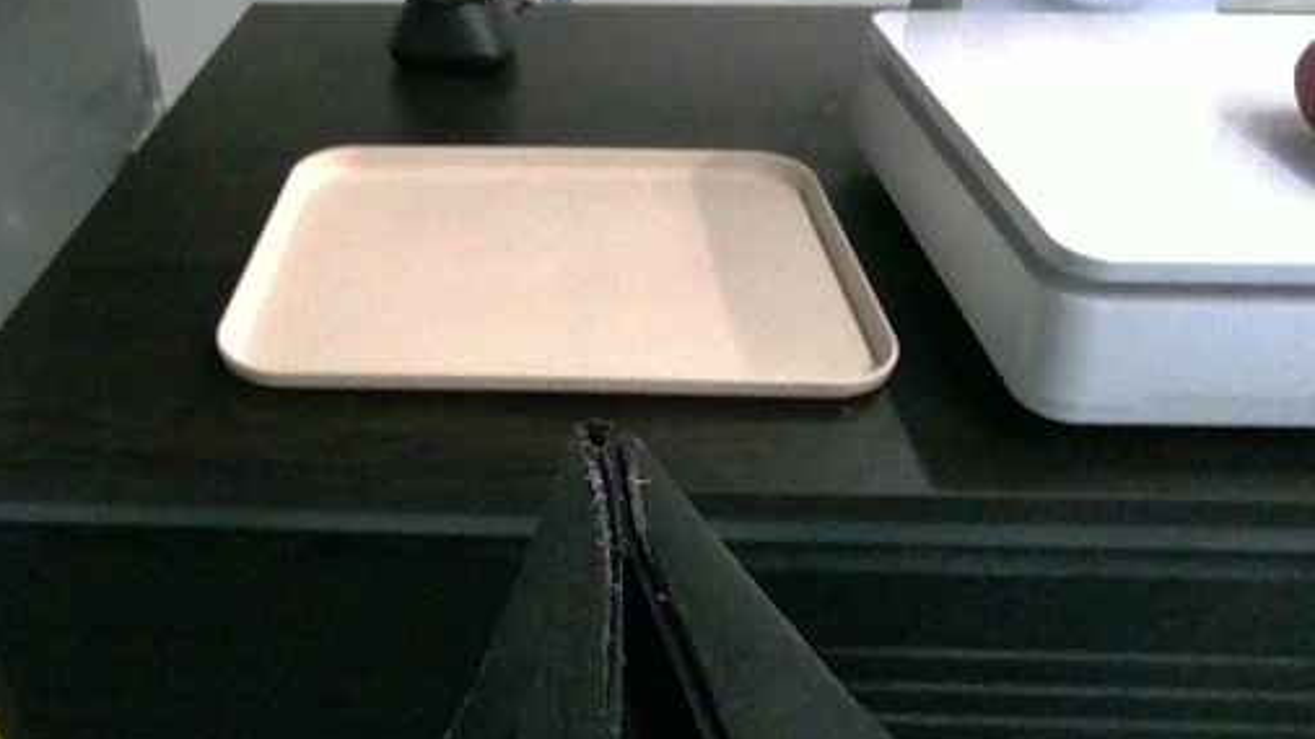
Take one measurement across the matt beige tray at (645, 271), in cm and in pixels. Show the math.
Real size ≈ 29.9 cm
Endpoints: (251, 264), (863, 275)
Size in pixels = √((863 − 251)² + (275 − 264)²) = 612 px
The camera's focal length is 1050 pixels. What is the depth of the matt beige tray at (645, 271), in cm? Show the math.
Distance = focal length × real size ÷ size in pixels = 1050 × 29.9 ÷ 612 = 51.3 cm
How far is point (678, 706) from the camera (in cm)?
7.4
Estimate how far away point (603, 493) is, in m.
0.087
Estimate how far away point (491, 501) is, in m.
0.407
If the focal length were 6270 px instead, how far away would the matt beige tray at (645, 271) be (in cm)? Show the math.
Distance = focal length × real size ÷ size in pixels = 6270 × 29.9 ÷ 612 = 306.3 cm
